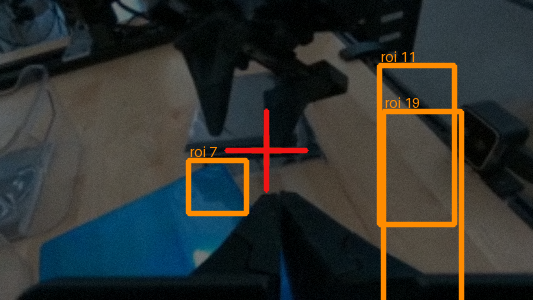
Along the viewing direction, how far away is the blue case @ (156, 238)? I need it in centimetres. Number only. 26.8
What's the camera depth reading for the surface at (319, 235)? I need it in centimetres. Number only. 7.5
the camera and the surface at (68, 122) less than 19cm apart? No.
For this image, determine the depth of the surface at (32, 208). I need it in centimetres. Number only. 35.1
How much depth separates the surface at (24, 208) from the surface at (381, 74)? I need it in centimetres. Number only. 9.5
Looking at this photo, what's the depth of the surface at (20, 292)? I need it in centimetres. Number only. 28.6
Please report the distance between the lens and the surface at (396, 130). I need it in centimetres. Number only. 36.5
